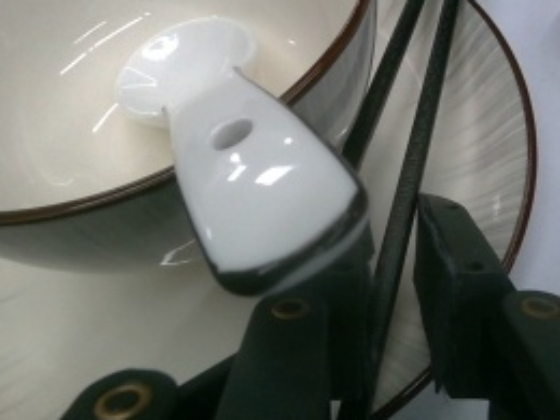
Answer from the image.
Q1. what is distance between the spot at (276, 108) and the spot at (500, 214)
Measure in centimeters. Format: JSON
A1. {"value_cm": 7.2}

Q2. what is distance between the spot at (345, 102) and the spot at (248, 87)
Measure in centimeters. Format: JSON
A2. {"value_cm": 2.9}

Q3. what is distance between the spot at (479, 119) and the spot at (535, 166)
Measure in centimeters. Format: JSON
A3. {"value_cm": 2.7}

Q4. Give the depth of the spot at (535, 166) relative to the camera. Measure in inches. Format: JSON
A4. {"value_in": 4.1}

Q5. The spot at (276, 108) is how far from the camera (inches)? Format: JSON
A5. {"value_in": 2.4}

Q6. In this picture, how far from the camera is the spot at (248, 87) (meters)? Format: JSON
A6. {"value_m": 0.069}

